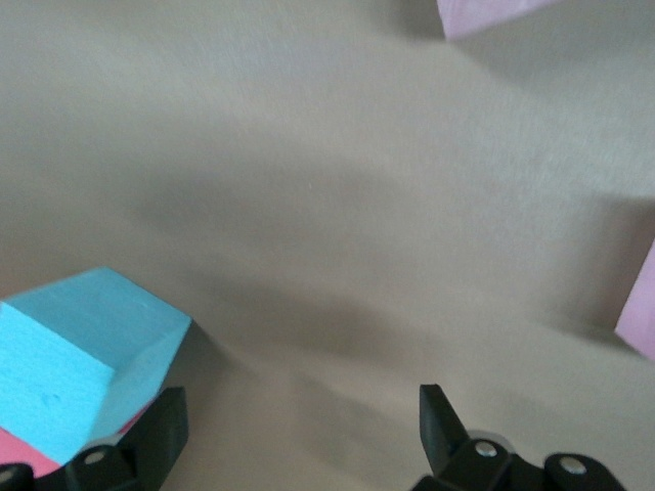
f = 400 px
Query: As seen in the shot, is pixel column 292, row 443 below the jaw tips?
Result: yes
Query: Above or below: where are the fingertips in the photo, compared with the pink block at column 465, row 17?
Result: below
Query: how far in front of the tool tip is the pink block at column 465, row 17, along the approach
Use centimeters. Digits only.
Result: 0.8
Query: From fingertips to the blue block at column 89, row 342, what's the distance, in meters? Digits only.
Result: 0.092
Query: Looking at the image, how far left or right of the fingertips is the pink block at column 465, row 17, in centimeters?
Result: right: 6.4
